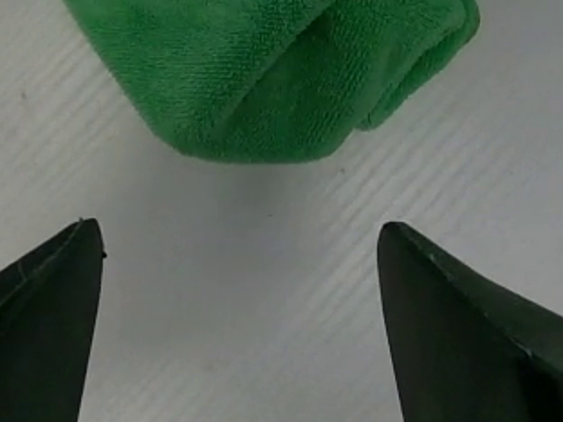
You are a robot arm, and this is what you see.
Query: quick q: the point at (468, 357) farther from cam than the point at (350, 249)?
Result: no
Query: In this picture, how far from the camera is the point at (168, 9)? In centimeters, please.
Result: 17.2cm
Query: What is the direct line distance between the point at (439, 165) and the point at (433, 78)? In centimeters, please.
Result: 2.7cm
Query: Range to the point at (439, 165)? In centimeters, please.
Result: 22.1cm
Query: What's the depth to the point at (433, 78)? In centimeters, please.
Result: 21.5cm
